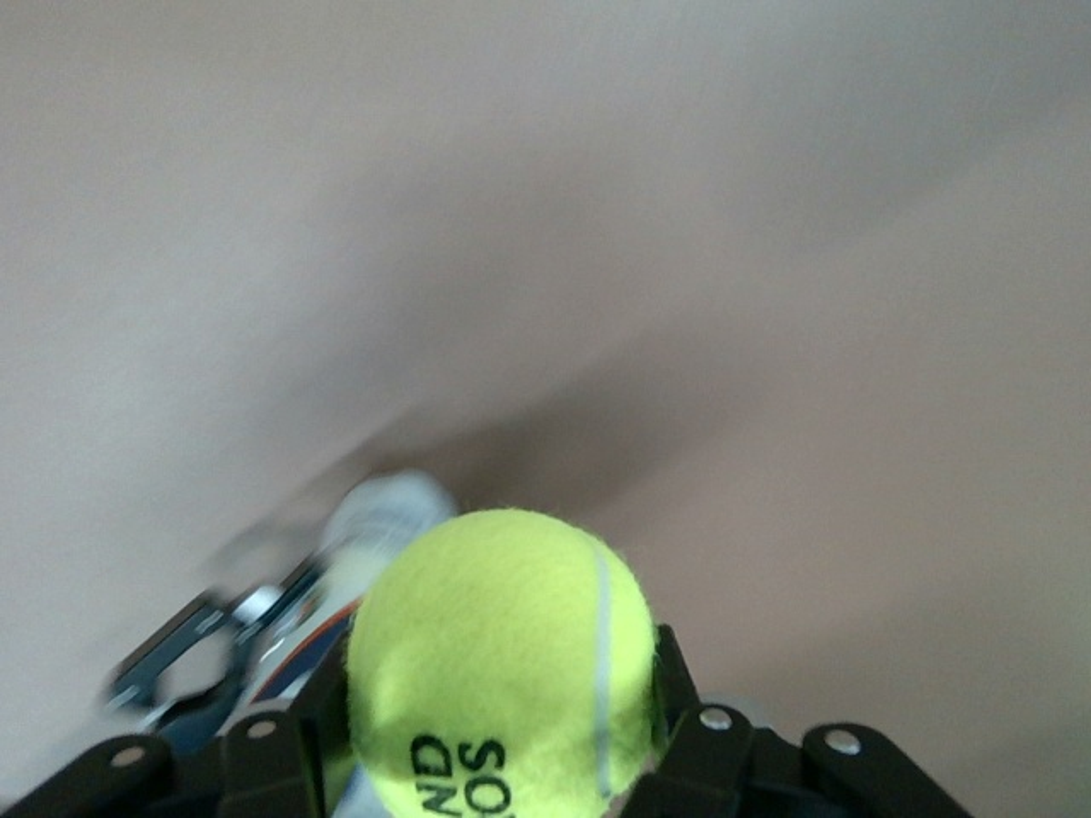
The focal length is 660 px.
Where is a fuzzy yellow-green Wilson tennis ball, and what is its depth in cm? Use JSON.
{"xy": [502, 643], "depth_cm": 12.0}
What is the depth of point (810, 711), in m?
0.499
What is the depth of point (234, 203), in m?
0.333
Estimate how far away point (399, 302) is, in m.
0.355
